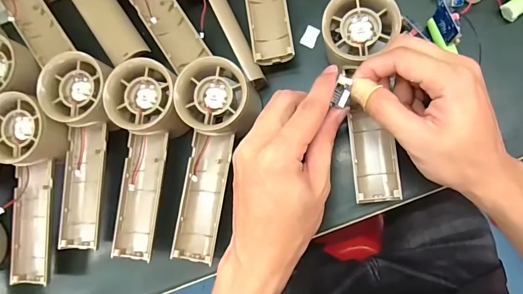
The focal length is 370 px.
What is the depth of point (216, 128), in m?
0.275
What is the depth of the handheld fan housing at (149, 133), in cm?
29.7
